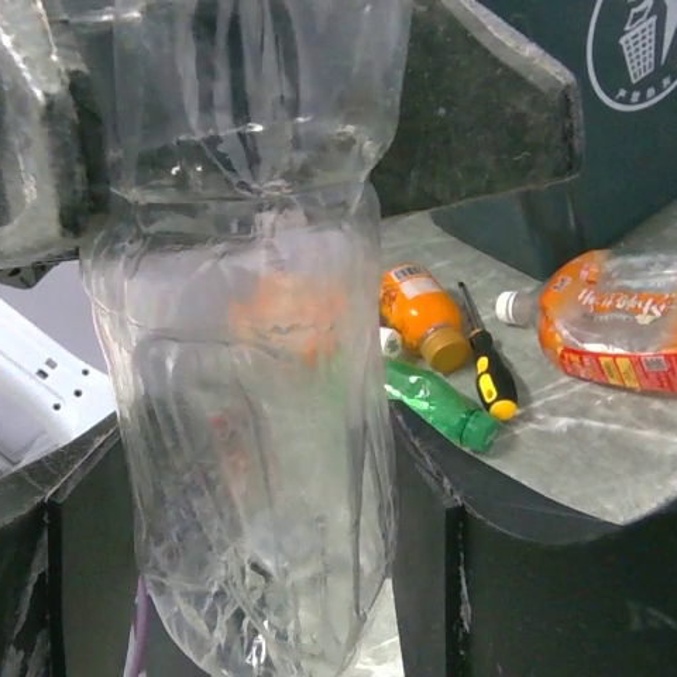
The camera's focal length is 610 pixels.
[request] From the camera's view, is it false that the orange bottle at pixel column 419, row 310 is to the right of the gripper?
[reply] No.
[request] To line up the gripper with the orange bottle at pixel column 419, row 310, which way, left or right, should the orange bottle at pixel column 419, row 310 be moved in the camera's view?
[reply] Left.
